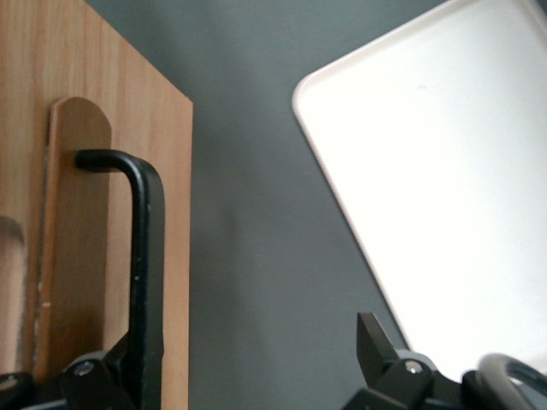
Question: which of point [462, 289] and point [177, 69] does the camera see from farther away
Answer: point [177, 69]

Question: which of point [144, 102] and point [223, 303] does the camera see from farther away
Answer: point [223, 303]

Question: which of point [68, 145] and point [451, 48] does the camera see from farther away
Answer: point [451, 48]

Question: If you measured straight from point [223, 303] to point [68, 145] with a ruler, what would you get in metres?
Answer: 0.289 m

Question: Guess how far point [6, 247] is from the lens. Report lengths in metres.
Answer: 0.115 m

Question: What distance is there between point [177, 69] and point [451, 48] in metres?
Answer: 0.325 m

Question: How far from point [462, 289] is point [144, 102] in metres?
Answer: 0.344 m

